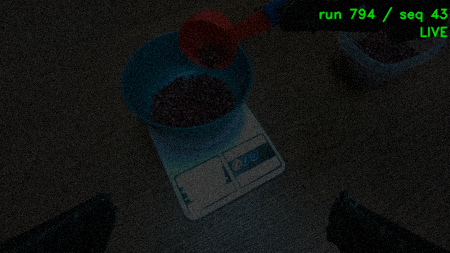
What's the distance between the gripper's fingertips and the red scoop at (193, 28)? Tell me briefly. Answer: Right now, the red scoop at (193, 28) is 20.2 centimetres from the gripper tips.
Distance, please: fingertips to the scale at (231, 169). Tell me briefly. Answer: The distance separating the scale at (231, 169) from the fingertips is 22.2 centimetres.
